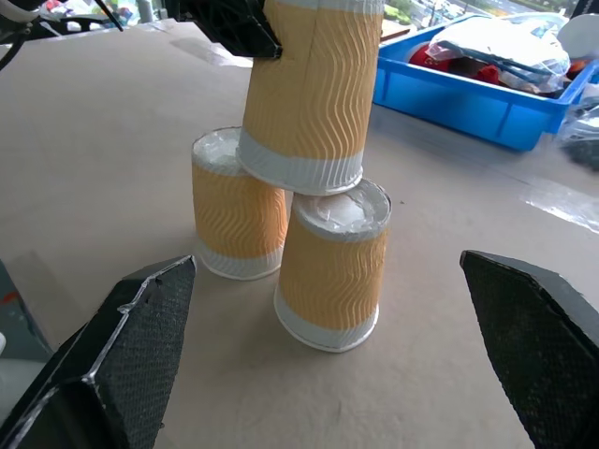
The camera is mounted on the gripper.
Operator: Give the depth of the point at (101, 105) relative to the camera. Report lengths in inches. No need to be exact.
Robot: About 18 in.
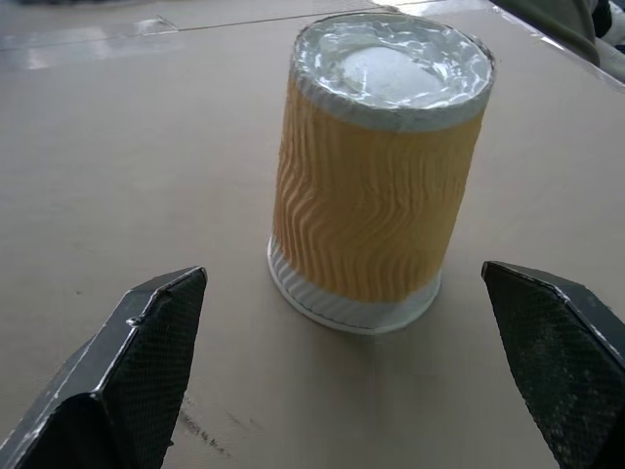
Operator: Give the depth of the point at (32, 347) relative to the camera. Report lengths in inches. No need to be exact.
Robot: About 5 in.
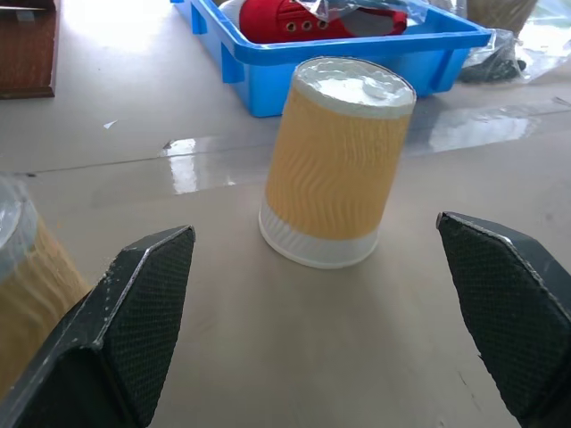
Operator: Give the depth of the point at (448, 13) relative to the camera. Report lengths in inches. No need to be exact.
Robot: About 14 in.
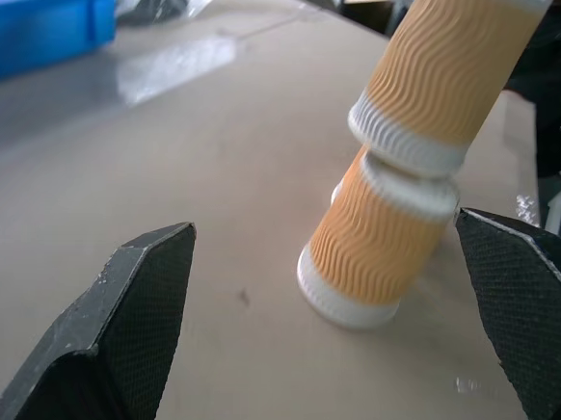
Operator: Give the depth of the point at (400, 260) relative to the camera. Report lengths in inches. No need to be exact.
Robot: About 8 in.
